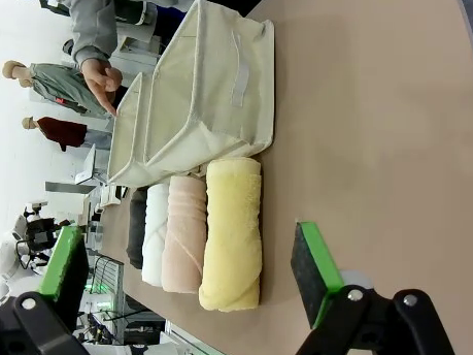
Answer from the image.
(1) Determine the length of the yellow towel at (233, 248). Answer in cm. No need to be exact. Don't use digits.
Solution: Twenty-one centimetres
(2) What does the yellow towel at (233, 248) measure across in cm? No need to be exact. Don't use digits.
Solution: Seven centimetres
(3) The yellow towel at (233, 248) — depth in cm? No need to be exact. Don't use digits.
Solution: Forty-eight centimetres
